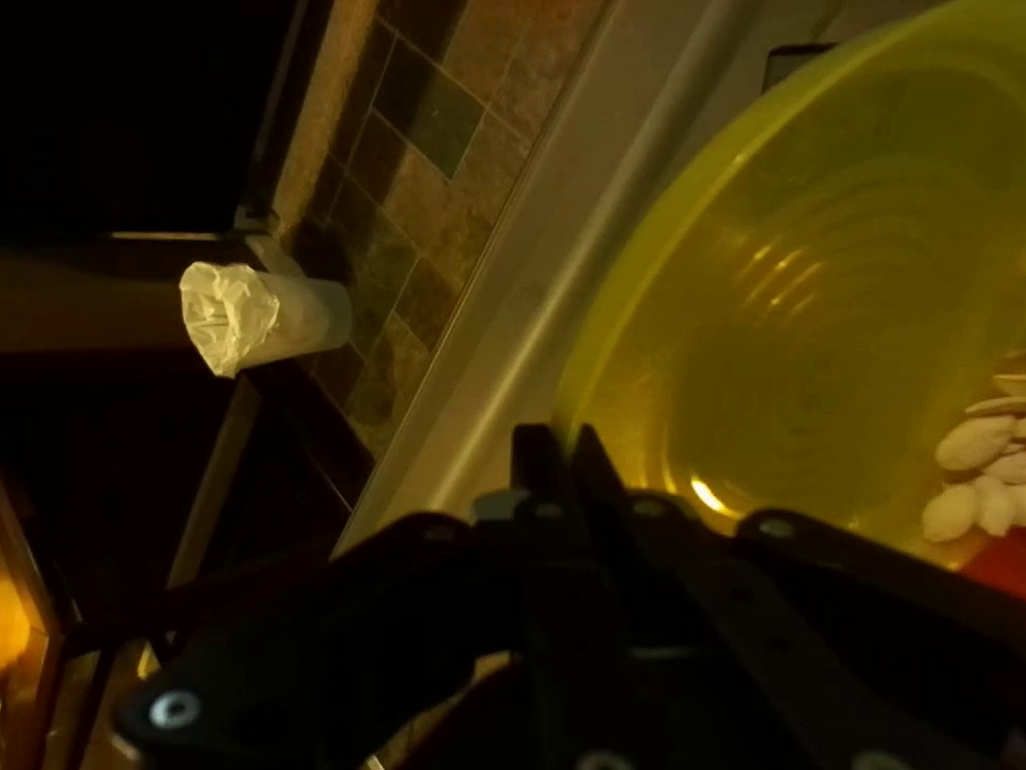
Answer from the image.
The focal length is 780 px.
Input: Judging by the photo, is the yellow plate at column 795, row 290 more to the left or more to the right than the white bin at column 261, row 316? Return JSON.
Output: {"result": "right"}
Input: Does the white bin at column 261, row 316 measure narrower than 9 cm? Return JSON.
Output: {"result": false}
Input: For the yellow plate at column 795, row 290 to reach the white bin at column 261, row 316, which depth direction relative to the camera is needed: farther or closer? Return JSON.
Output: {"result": "farther"}
